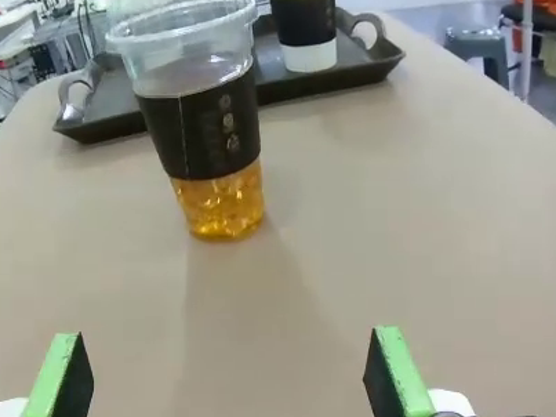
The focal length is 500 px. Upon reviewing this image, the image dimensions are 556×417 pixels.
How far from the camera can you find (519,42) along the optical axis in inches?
94.24

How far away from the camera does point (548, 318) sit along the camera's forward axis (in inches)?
9.43

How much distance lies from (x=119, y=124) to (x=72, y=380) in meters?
0.412

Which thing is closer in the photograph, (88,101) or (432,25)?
(88,101)

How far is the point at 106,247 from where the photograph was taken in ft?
1.143

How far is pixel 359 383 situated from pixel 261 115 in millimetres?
323

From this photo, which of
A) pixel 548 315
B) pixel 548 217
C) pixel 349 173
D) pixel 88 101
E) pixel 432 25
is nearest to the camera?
pixel 548 315

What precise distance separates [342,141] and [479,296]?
20.4 cm

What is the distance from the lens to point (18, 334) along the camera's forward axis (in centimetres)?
28.3

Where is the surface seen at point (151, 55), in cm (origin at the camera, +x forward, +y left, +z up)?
(24.8, 6.6, 8.0)

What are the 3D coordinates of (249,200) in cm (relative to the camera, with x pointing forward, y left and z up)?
(32.6, 1.9, 0.5)

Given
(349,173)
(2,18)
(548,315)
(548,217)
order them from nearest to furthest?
(548,315) < (548,217) < (349,173) < (2,18)

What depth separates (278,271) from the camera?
12.00 inches

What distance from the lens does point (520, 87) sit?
2.169m

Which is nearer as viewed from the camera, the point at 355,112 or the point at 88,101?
the point at 355,112

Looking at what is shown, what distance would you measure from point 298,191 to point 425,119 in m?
0.152

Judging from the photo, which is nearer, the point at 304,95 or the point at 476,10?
the point at 304,95

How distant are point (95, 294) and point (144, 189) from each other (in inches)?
4.90

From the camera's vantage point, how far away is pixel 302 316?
0.891 ft

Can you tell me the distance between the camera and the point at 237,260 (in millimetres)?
319

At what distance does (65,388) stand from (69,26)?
2.264 metres

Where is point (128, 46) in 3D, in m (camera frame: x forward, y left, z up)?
(0.247, 0.078, 0.086)

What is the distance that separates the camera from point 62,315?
29.5cm
